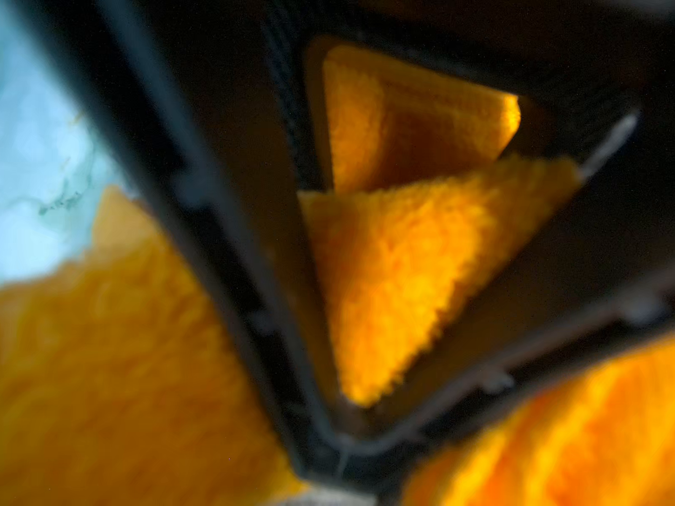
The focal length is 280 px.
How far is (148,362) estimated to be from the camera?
0.217 ft

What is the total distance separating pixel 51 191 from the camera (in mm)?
122

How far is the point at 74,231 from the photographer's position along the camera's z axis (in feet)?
0.393

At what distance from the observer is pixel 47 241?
12.0cm

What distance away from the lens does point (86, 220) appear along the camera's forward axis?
0.393ft

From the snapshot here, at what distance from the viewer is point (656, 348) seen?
0.053 meters

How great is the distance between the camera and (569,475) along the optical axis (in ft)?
0.185

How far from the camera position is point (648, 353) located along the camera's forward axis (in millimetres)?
54
